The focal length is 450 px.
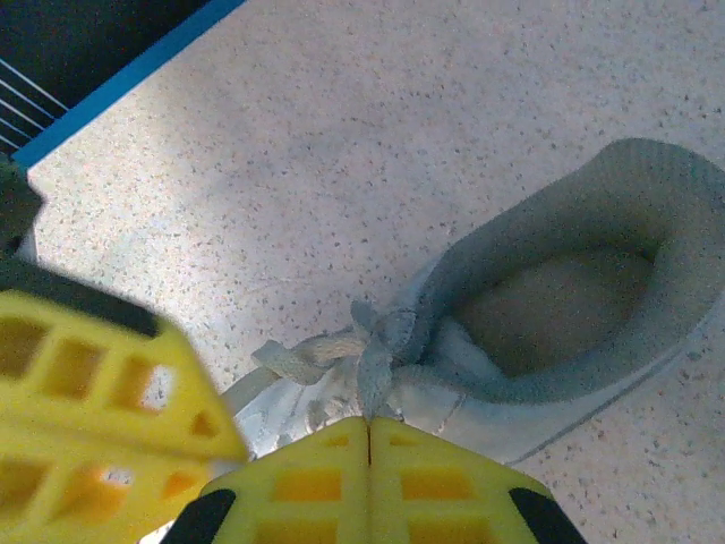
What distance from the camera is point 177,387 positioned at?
0.292 feet

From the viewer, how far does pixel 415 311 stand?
147 mm

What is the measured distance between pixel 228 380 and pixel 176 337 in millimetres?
200

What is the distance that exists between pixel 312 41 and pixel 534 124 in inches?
8.14

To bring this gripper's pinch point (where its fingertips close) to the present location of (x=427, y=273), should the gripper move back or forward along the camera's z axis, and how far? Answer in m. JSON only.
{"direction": "forward", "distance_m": 0.063}

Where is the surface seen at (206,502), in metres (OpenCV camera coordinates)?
(-0.022, 0.031, 0.061)

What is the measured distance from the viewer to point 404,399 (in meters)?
0.125

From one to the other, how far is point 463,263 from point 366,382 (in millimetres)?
58

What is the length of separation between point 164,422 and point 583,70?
0.295 m

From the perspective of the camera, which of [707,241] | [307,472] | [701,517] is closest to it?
[307,472]

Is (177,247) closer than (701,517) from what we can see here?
No

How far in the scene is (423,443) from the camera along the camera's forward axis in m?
0.078

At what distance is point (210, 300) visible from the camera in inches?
12.05

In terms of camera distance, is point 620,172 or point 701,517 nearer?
point 620,172

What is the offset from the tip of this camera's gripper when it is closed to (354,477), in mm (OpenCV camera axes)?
(-3, -4, -26)

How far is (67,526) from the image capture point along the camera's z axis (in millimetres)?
77

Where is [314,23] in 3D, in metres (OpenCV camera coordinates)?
(-0.043, -0.217, 0.377)

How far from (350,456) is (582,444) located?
16.9cm

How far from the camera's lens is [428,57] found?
317 mm

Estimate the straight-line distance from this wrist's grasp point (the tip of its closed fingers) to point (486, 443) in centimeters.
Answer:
5.0

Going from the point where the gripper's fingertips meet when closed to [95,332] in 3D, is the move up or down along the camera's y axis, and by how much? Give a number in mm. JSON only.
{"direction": "up", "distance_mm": 24}

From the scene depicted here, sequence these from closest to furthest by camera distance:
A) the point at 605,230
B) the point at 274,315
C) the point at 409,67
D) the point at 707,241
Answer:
the point at 707,241
the point at 605,230
the point at 274,315
the point at 409,67

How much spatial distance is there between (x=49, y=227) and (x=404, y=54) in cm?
35.0

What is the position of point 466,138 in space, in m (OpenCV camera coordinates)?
(0.065, -0.087, 0.281)

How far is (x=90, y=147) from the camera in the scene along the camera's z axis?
42.7cm

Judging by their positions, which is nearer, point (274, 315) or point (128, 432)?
point (128, 432)

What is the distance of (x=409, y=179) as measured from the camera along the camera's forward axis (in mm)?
285
